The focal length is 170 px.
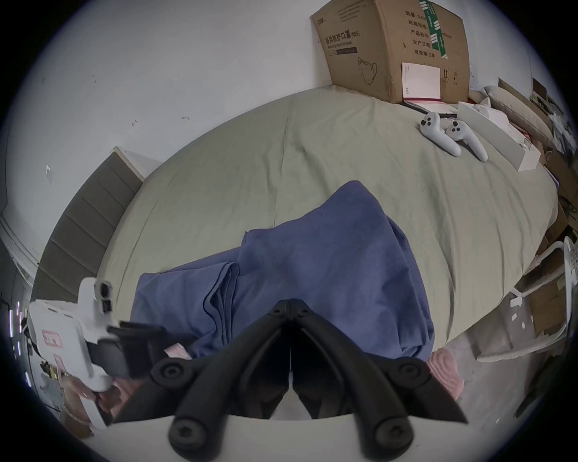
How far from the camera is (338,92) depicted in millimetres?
599

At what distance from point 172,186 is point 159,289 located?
17.36 inches

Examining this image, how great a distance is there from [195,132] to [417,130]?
1.160 meters

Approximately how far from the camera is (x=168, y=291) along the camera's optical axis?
217 millimetres

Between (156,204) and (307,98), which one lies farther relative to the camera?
(307,98)

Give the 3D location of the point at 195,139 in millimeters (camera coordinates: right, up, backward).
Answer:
(-617, 604, -915)

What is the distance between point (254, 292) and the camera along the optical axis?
0.591 ft

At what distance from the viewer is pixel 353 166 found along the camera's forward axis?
0.264 meters

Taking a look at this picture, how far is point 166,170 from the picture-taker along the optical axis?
0.716m

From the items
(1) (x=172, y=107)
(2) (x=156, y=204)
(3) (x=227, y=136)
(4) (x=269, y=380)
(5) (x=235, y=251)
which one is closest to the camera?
(4) (x=269, y=380)

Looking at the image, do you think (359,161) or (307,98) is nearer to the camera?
(359,161)

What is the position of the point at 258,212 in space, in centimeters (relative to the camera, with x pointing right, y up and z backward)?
(-4.9, 3.1, -27.0)

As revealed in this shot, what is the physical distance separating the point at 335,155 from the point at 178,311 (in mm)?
376

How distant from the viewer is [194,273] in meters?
0.230

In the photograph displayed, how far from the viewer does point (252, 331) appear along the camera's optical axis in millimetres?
69

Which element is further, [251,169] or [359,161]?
[251,169]

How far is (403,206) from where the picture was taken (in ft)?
0.636

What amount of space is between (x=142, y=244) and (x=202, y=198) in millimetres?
246

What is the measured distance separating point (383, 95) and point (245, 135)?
539mm

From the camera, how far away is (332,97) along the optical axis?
56.5 centimetres

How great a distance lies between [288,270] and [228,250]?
11.9cm

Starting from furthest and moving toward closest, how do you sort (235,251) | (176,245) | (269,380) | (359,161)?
1. (176,245)
2. (359,161)
3. (235,251)
4. (269,380)

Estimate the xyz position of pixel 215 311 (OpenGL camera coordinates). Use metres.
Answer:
(-0.093, -0.102, -0.188)
